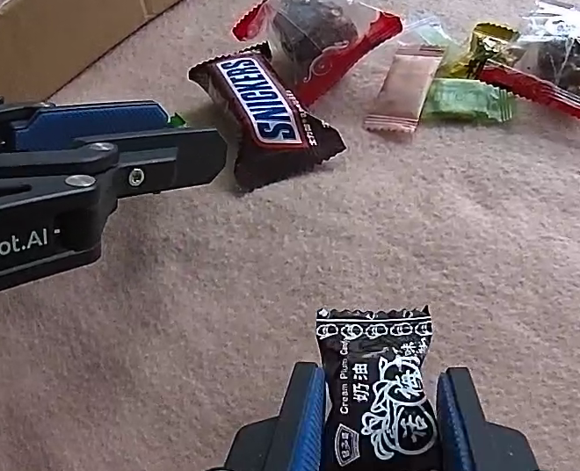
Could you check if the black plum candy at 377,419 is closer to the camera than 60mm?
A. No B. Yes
A

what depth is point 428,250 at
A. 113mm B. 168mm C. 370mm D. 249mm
B

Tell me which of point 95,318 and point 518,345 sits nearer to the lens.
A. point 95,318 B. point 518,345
B

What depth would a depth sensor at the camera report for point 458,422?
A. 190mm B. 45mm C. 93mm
C

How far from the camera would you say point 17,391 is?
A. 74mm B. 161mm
B

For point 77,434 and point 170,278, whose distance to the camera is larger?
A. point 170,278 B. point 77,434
A

